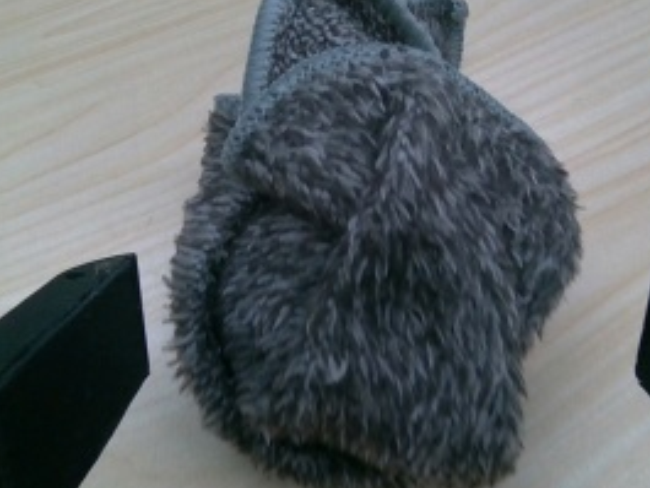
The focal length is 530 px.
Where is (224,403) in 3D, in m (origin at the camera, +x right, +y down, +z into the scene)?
(-0.021, 0.034, 0.115)

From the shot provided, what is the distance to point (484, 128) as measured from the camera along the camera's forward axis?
0.10 metres

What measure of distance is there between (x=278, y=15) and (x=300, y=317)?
0.243ft

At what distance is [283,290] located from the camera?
0.11m

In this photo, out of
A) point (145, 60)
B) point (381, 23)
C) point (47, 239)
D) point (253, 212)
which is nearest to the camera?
point (253, 212)

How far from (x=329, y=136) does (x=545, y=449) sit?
103mm

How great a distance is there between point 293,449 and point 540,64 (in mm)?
172

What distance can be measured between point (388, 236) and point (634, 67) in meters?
0.17

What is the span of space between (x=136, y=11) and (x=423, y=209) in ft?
0.62

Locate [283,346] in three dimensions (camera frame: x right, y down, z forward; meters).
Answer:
(-0.008, 0.020, 0.103)

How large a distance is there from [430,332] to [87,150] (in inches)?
5.98

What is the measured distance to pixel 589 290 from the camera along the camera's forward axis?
16.1 centimetres

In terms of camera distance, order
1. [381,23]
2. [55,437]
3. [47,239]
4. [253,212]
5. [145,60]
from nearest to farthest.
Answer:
1. [55,437]
2. [253,212]
3. [381,23]
4. [47,239]
5. [145,60]

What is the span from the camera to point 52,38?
0.23 m

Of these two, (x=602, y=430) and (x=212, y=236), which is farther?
(x=602, y=430)

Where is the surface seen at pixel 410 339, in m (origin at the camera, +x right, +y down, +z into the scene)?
(0.016, 0.018, 0.100)

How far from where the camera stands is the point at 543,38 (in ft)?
0.69

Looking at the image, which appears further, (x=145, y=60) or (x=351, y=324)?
(x=145, y=60)

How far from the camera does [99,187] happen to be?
188 mm

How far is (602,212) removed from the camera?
6.82 inches

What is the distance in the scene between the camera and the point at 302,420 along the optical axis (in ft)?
0.33

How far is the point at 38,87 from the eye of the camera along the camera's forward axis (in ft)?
0.70

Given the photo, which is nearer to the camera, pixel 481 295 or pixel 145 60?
pixel 481 295
